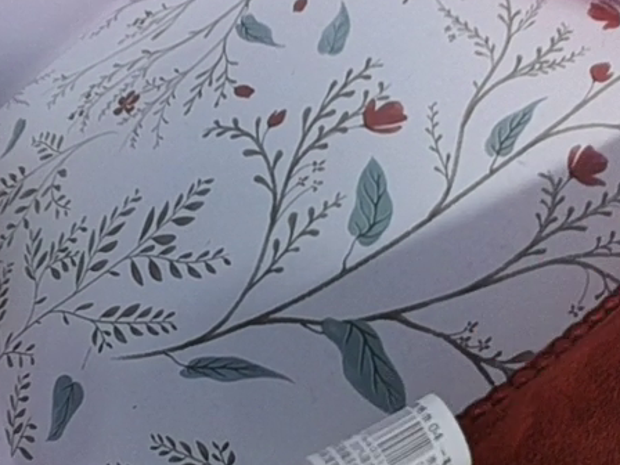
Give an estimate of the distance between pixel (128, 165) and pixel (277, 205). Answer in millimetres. roughly 79 millimetres
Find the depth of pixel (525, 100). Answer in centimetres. About 15.3 centimetres from the camera.
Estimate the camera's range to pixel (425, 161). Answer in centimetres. Its depth is about 15.7 centimetres.
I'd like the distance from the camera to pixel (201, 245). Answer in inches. 6.8 inches or so.
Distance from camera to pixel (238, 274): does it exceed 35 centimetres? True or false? False
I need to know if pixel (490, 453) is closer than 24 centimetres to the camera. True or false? True
